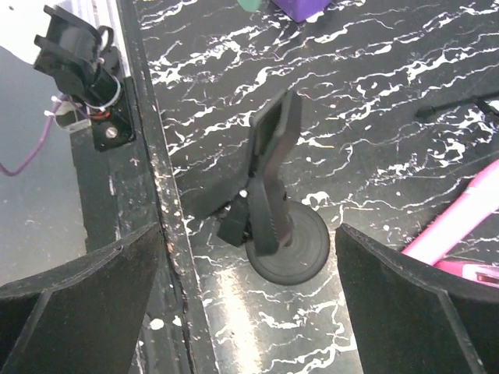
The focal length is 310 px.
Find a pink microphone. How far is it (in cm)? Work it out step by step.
Position in the image: (479, 202)
Opposite edges: (451, 206), (473, 228)
Size in the image = √((473 − 451)² + (228 − 206)²) = 31 px
True size ≈ 3.4 cm
Distance = focal length × true size / size in the image = 310 × 3.4 / 31 = 34.0 cm
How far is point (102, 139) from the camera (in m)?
0.49
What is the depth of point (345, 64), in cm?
46.4
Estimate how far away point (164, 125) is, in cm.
48.8
